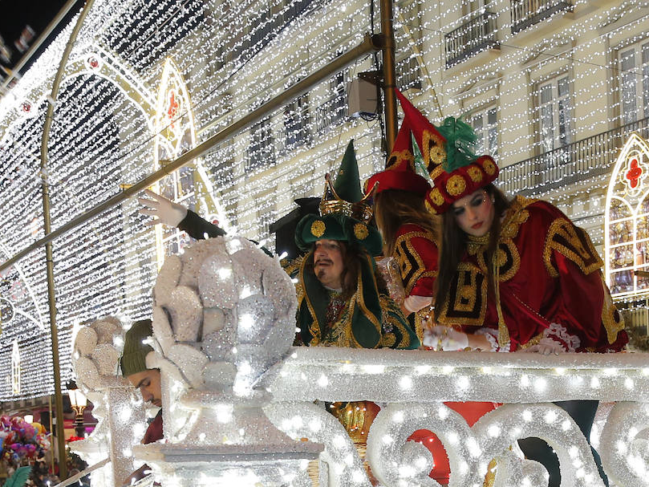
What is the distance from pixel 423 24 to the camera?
14.3 metres

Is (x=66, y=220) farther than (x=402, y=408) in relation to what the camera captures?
Yes

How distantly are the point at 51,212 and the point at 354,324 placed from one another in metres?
12.5

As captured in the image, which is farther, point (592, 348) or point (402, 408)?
point (592, 348)

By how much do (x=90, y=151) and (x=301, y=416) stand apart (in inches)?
526

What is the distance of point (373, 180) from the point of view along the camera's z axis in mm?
4535

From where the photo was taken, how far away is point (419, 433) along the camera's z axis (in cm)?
366

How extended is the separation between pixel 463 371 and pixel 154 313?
82 centimetres

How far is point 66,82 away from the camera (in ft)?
39.9

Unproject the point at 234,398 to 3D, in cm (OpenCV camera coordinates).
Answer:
(-17, 29, 177)

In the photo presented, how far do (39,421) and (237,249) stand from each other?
3171 centimetres

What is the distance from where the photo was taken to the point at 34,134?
15.5 meters

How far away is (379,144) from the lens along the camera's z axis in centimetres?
1161

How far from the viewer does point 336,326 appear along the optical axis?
4236mm

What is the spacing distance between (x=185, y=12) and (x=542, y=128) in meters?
7.01

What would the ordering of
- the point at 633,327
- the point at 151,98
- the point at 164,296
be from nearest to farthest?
the point at 164,296 → the point at 151,98 → the point at 633,327

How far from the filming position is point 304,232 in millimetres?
4394

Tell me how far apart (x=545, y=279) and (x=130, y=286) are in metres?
11.2

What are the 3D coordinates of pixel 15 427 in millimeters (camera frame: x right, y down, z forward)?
(-4855, 2888, 14757)

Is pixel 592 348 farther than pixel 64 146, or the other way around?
pixel 64 146

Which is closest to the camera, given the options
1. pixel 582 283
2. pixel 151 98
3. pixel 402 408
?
pixel 402 408

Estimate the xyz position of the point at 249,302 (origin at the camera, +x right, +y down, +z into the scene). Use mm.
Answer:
(-142, 112, 1771)

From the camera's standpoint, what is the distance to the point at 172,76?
32.3ft
